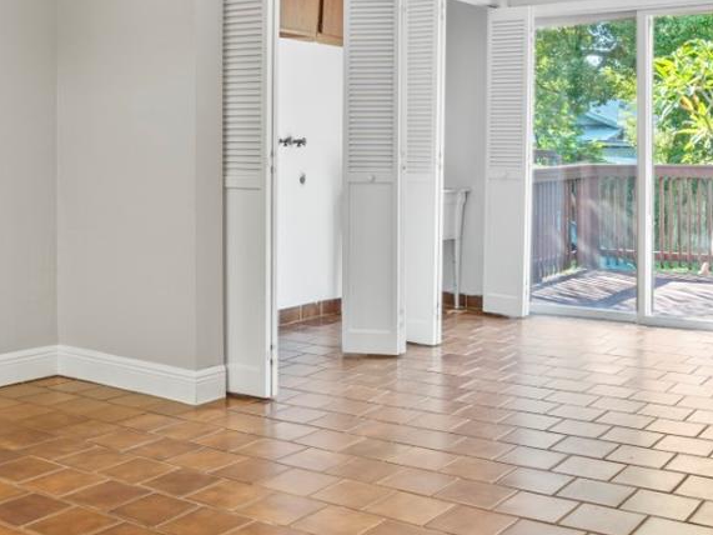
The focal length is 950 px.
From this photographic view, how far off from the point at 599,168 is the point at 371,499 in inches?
145

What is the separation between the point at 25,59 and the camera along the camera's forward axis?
4.49 meters

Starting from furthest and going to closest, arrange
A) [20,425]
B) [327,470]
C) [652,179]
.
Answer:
1. [652,179]
2. [20,425]
3. [327,470]

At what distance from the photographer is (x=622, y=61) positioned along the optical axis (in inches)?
233

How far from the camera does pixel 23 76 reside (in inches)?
177

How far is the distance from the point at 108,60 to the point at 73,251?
0.93 meters

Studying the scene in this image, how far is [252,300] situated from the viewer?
424 centimetres

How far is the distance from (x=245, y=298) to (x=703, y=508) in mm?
2161

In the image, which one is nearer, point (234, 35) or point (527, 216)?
point (234, 35)

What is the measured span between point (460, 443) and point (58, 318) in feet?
7.27

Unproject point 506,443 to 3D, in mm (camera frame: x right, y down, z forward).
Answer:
(560, 630, 3532)

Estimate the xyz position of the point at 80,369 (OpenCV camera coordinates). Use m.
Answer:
(-1.28, 0.45, 4.67)

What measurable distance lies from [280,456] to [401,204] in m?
1.87

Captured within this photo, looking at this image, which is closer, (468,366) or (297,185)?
(468,366)

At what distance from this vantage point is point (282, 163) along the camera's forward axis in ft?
19.1

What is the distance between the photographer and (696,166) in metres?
5.67

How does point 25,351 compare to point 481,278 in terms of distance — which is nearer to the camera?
point 25,351

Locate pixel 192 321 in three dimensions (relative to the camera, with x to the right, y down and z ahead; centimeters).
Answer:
(-68, 22, 419)

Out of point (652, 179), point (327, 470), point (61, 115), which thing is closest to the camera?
point (327, 470)

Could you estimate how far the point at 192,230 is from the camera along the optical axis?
4145 millimetres

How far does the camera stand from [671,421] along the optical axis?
148 inches

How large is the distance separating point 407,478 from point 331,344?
2322 millimetres

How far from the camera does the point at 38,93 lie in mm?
4562
